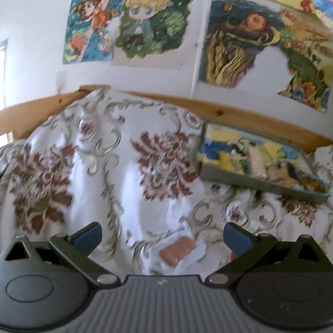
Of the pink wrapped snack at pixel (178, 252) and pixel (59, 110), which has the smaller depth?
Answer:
the pink wrapped snack at pixel (178, 252)
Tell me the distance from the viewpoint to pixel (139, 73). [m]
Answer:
0.615 metres
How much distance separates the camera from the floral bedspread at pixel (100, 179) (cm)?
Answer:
32.5 centimetres
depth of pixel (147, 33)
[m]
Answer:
0.548 metres
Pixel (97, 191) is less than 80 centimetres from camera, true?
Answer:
yes
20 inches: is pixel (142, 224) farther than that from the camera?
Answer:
no
